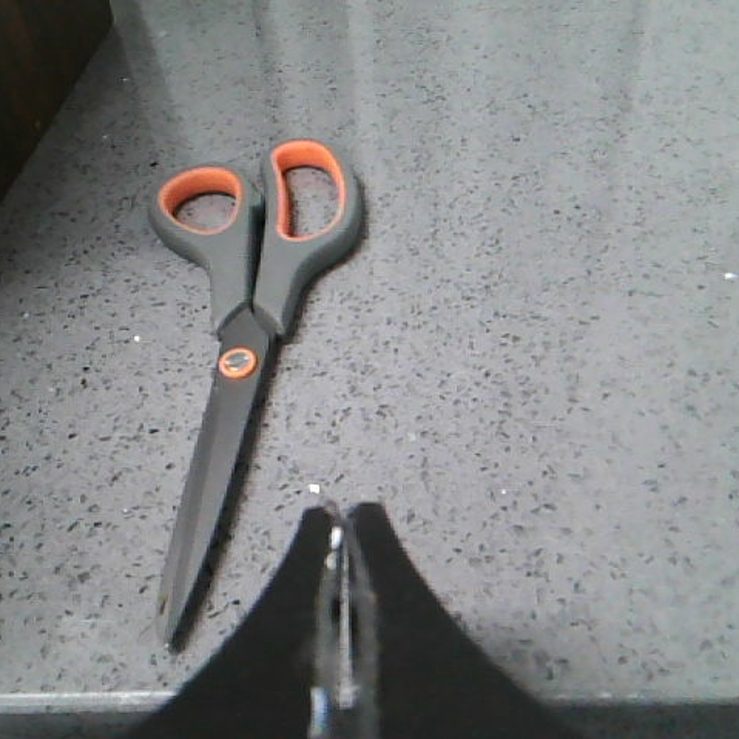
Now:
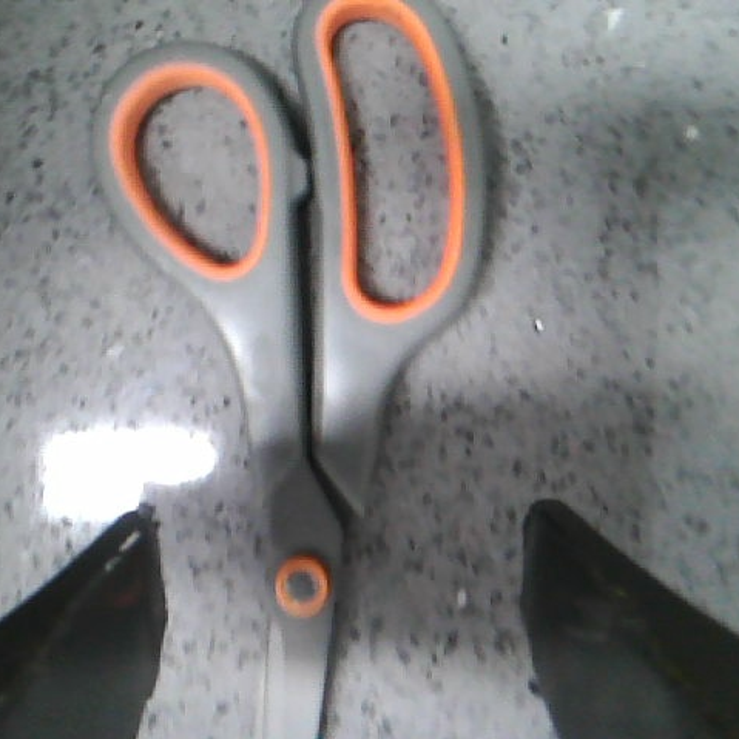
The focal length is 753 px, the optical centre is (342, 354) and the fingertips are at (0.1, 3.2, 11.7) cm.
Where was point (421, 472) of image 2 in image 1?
[326, 328]
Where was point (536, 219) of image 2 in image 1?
[393, 222]
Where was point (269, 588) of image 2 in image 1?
[215, 370]
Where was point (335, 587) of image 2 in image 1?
[261, 366]
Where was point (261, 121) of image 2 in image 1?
[238, 179]
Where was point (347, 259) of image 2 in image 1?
[280, 223]
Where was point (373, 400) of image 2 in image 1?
[292, 274]
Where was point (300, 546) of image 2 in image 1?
[238, 344]
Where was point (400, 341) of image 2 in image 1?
[308, 248]
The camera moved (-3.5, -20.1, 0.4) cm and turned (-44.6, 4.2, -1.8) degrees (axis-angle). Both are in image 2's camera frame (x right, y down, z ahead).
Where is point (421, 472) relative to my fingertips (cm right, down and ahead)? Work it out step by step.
Same point in image 1: (326, 328)
Lens distortion: small
Without the rotation = (326, 328) rotated by (44.6, -4.2, 1.8) degrees = (261, -447)
Shift in y = -447 − 472 = -919 px
Pixels from centre = -447 − 354 = -801 px
Depth = (focal length × move down − pixels from centre × move ahead) / shift = (753 × (-20.1) − (-801) × 0.4) / (-919) = (-15135.3 − (-320.4)) / (-919) = -14814.9 / (-919) = 16.1 cm
Right of the camera = (x − centre x) × depth / focal length = (421 − 342) × 16.1 / 753 = 1.7 cm
Down from the camera = (y − centre y) × depth / focal length = (472 − 354) × 16.1 / 753 = 2.5 cm
From the fingertips = (right, down, depth) − fingertips = (1.7, 2.5, 16.1) − (0.1, 3.2, 11.7) = (1.6, -0.7, 4.4) cm
If I closed now, would that point be between the fingertips? no
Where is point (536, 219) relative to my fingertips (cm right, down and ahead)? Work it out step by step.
Same point in image 1: (393, 222)
Lens distortion: small
Without the rotation = (393, 222) rotated by (44.6, -4.2, 1.8) degrees = (371, -698)
Shift in y = -698 − 219 = -917 px
Pixels from centre = -698 − 354 = -1052 px
Depth = (focal length × move down − pixels from centre × move ahead) / shift = (753 × (-20.1) − (-1052) × 0.4) / (-917) = (-15135.3 − (-420.8)) / (-917) = -14714.5 / (-917) = 16.0 cm
Right of the camera = (x − centre x) × depth / focal length = (536 − 342) × 16.0 / 753 = 4.1 cm
Down from the camera = (y − centre y) × depth / focal length = (219 − 354) × 16.0 / 753 = -2.9 cm
From the fingertips = (right, down, depth) − fingertips = (4.1, -2.9, 16.0) − (0.1, 3.2, 11.7) = (4.0, -6.1, 4.3) cm
If I closed now, would that point be between the fingertips? no
